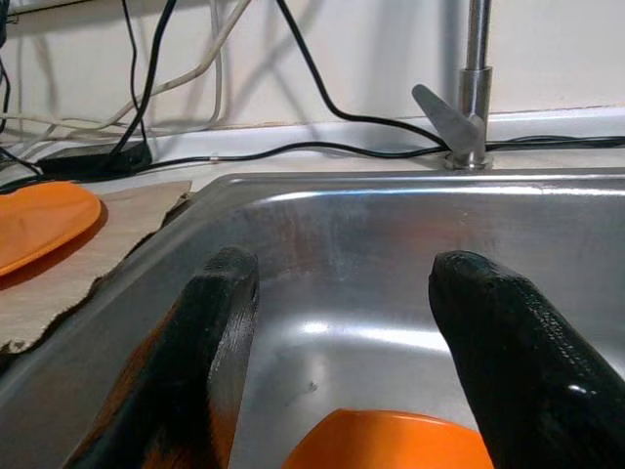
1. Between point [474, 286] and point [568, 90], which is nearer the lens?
Point [474, 286].
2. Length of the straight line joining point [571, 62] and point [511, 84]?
5.3 centimeters.
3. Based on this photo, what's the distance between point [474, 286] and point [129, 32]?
52.1 centimeters.
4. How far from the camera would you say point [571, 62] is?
36.9 centimeters.
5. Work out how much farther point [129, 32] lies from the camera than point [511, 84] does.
7.3 centimeters.
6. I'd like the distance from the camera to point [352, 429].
27.9 centimeters.
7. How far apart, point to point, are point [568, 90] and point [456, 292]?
39.8 centimeters.
